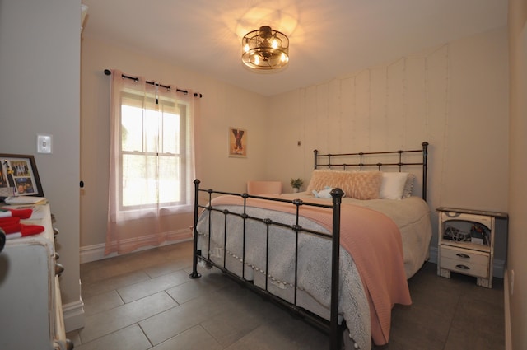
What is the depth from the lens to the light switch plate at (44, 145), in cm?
144.2
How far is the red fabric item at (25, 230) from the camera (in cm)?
52.8
